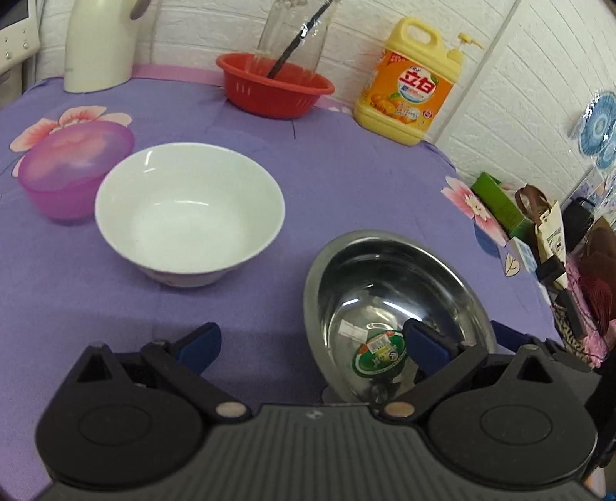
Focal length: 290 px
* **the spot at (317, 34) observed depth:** 12.2 inches
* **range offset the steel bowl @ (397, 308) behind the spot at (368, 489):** 6.9 inches
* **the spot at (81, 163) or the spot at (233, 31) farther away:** the spot at (233, 31)
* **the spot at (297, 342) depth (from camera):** 6.7 inches
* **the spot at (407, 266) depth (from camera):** 8.1 inches
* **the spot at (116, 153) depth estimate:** 7.2 inches
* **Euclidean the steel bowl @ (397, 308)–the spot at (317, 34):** 14.4 inches
